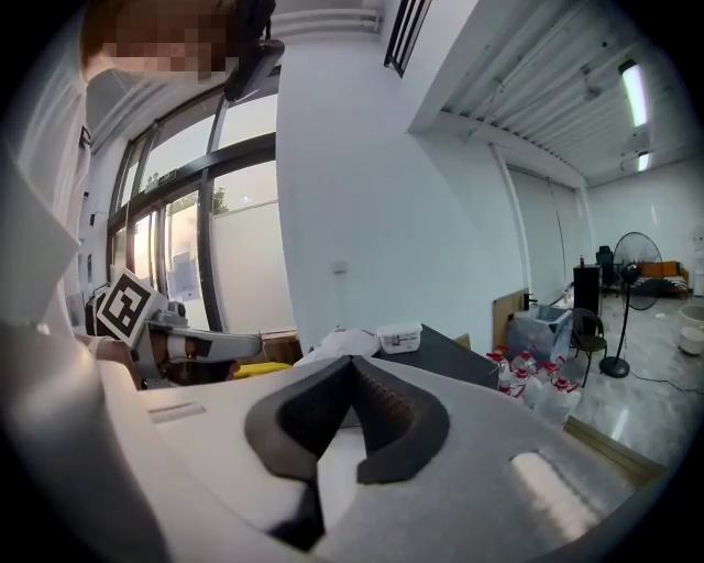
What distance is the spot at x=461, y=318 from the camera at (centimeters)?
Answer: 122.3 cm
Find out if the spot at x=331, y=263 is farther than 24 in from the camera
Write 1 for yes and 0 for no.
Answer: 1
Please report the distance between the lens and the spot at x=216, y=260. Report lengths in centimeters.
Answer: 136.6 cm
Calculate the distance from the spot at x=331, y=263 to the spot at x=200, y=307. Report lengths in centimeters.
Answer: 142.9 cm
